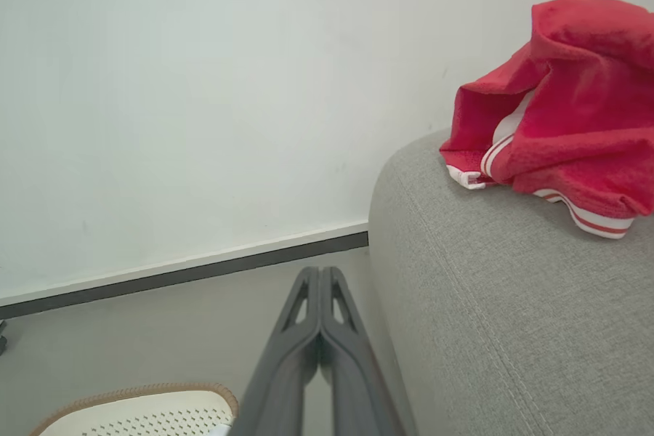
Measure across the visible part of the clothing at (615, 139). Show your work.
Actual size ≈ 14.9 cm
Edge pixels: (615, 0), (615, 237)
Apparent size = 237 - 0 = 237 px
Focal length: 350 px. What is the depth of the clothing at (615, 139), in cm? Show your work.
Depth = focal length * actual size / apparent size = 350 * 14.9 / 237 = 22.0 cm
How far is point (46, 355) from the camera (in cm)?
76.7
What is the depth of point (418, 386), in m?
0.303
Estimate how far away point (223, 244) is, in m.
0.812
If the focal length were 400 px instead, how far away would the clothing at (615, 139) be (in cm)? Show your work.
Depth = focal length * actual size / apparent size = 400 * 14.9 / 237 = 25.1 cm
